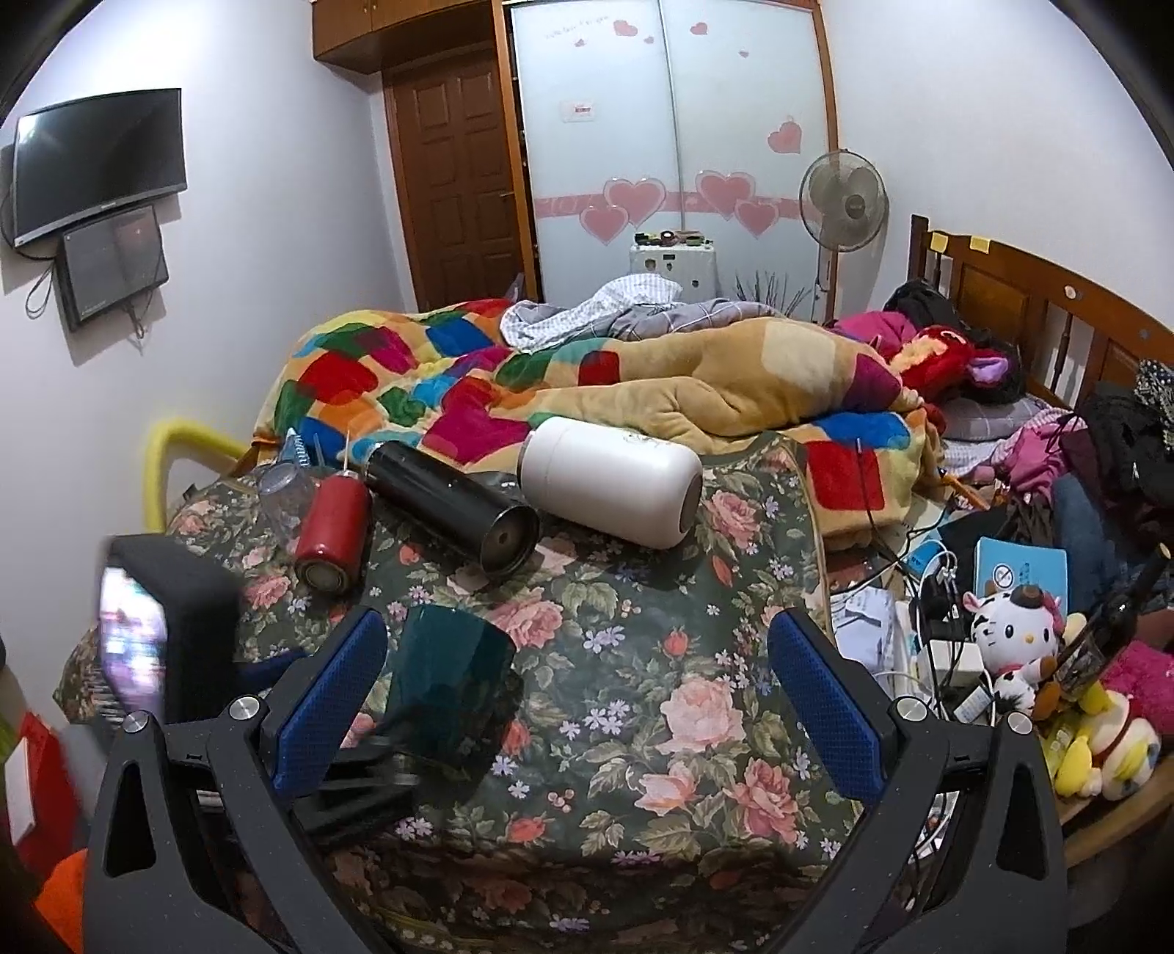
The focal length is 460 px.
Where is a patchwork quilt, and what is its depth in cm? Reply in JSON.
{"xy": [456, 388], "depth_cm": 80.4}
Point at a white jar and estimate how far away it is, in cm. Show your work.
Pixel: (613, 481)
Edges: (594, 529), (624, 428)
Size in the image = √((624 - 594)² + (529 - 428)²) = 105 px
True size ≈ 8.1 cm
Depth = focal length · true size / size in the image = 460 · 8.1 / 105 = 35.5 cm
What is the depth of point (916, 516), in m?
0.605
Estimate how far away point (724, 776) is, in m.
0.212
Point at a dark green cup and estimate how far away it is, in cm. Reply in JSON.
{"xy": [447, 690], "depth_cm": 21.6}
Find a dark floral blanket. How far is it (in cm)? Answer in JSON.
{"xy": [660, 660], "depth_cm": 28.2}
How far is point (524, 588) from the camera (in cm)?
34.4
